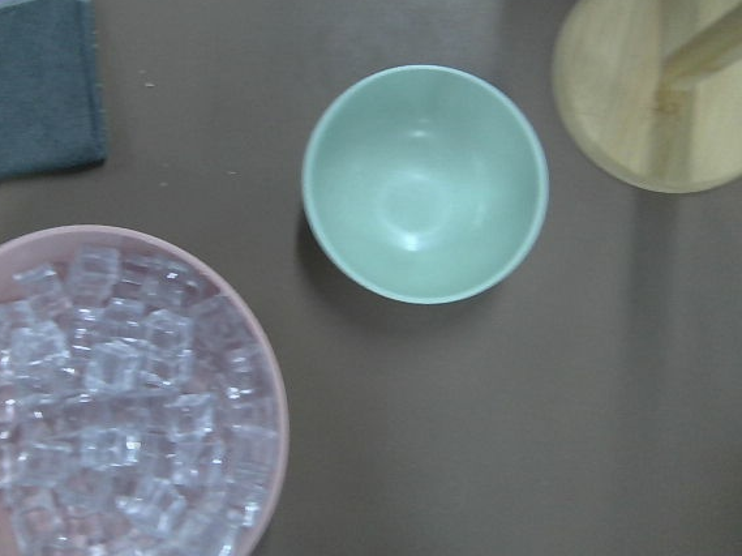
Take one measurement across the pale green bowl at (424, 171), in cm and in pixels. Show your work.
Actual size ≈ 13.5 cm
Opposite edges: (303, 184), (547, 184)
Size in the image = 547 − 303 = 244 px
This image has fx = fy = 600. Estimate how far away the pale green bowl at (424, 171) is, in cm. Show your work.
Distance from the camera = focal length × actual size ÷ size in the image = 600 × 13.5 ÷ 244 = 33.2 cm
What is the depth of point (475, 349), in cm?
36.0
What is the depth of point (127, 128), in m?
0.378
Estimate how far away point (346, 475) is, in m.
0.361
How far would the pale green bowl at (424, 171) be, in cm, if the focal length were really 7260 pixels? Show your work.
Distance from the camera = focal length × actual size ÷ size in the image = 7260 × 13.5 ÷ 244 = 401.7 cm
